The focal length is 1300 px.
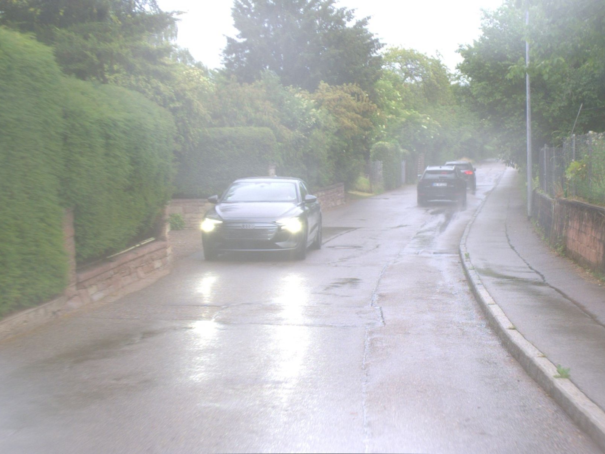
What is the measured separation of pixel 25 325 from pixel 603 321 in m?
5.80

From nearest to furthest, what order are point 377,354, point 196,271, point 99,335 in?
point 377,354 → point 99,335 → point 196,271

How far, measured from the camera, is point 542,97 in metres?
37.8

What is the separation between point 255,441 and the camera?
7.95 m

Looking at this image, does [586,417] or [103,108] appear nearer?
[586,417]

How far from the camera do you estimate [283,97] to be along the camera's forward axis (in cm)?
3639

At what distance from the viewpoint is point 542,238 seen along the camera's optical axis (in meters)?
26.4

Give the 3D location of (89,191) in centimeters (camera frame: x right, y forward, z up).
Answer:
(-238, 1447, 39)

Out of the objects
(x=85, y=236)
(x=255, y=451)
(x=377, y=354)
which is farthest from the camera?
(x=85, y=236)

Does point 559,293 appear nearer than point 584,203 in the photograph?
Yes

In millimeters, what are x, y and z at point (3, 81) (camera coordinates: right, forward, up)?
(-2615, 11328, 1264)

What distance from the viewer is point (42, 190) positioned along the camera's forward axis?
13.0 m

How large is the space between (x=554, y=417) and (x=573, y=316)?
16.8 feet

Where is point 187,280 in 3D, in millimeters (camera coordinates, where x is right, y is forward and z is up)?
(-1696, 19076, -786)

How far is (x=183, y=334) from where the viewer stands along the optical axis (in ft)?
42.2

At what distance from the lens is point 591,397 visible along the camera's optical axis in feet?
29.2

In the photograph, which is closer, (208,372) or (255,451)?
(255,451)

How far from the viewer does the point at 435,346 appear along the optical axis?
1248 centimetres

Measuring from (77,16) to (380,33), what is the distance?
2361 centimetres

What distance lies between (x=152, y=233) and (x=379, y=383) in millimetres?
9833

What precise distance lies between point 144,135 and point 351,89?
2731 centimetres

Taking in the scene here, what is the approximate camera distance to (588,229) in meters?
20.2

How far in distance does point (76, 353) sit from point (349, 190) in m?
34.2
